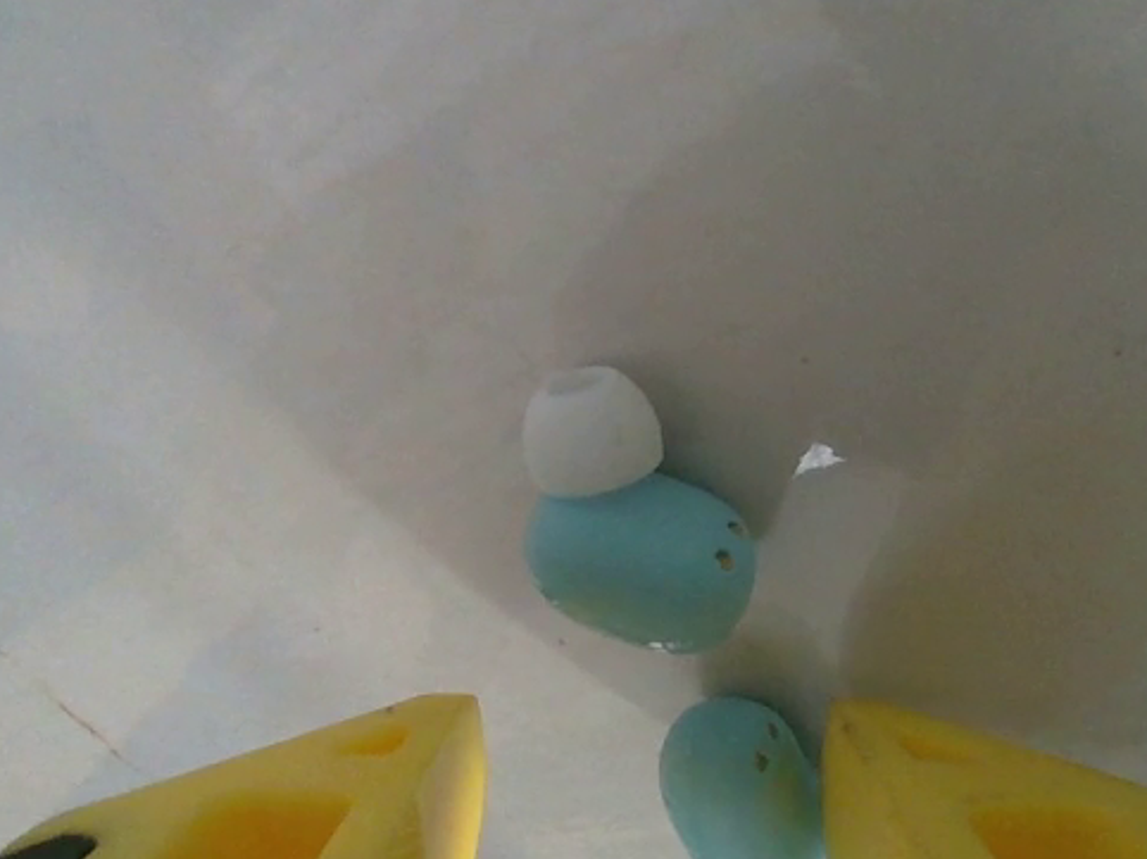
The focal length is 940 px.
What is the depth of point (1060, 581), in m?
0.08
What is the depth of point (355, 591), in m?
0.11
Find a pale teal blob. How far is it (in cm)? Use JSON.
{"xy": [736, 774], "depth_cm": 9.3}
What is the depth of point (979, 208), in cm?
6.9
